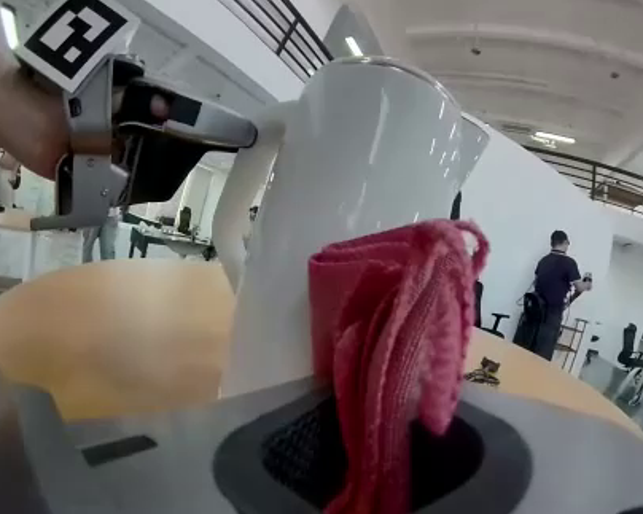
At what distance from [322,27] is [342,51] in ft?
7.537

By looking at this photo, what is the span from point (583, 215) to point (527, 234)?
0.942 m

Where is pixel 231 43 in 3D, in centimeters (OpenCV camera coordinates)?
(-125.3, -257.4, 239.7)

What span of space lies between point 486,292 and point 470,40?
646.4 centimetres

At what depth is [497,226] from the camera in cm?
272.3

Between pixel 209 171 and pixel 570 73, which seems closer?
pixel 570 73

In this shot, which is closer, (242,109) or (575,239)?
(575,239)

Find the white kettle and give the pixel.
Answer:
[347,201]

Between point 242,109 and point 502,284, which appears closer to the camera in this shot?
point 502,284

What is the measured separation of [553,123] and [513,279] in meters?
7.071

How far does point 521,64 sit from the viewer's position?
3.871 meters

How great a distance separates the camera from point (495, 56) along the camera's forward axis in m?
4.116

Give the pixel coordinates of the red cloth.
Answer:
[389, 344]

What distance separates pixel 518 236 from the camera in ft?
8.474

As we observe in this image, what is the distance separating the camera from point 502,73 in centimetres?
450.1

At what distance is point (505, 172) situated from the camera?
2675 millimetres

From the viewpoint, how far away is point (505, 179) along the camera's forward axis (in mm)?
2676

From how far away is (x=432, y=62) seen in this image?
212.45 inches

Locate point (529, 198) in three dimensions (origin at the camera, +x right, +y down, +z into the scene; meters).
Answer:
(2.836, -0.816, 2.504)
